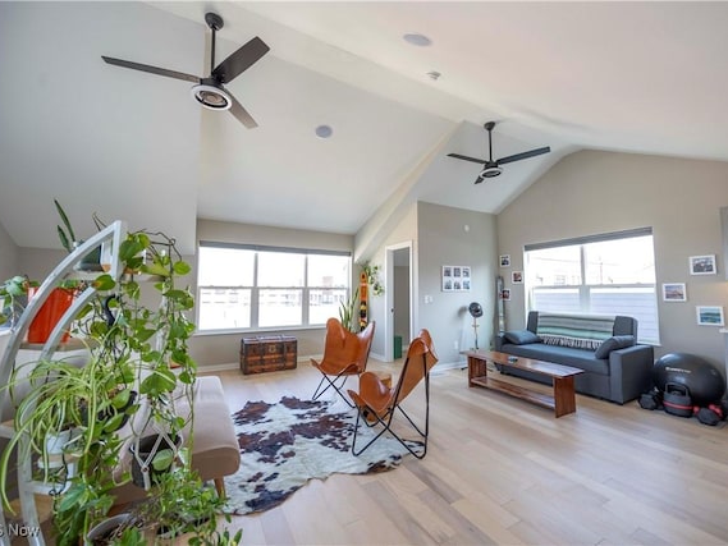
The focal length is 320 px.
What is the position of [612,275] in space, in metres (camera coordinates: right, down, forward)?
(3.71, 0.04, 4.58)

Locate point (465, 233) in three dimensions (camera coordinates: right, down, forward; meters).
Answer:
(1.90, -0.74, 5.85)

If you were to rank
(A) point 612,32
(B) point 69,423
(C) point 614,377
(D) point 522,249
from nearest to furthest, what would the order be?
(B) point 69,423 < (A) point 612,32 < (C) point 614,377 < (D) point 522,249

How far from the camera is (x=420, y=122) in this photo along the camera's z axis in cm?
420

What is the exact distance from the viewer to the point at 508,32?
5.73 ft

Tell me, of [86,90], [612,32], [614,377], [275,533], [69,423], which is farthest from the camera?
[614,377]

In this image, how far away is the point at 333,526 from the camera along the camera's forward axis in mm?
1841

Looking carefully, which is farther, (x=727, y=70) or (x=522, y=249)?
(x=522, y=249)

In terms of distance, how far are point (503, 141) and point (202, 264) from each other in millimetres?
5167

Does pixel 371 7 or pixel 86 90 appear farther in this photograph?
pixel 86 90

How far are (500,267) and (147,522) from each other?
20.4 feet

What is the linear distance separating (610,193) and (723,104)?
2911 millimetres

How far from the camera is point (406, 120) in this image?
415 centimetres

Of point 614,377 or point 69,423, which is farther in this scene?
point 614,377

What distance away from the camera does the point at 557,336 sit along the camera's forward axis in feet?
15.1

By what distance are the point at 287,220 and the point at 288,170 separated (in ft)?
4.47

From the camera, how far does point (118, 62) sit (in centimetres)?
232

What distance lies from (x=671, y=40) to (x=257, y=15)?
2.75m

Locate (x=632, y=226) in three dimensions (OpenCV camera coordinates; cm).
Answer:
(374, -64, 425)

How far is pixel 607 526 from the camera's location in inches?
68.9

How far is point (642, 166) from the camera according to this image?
416 cm

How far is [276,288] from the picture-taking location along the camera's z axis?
604 cm

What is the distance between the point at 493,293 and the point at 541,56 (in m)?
4.73
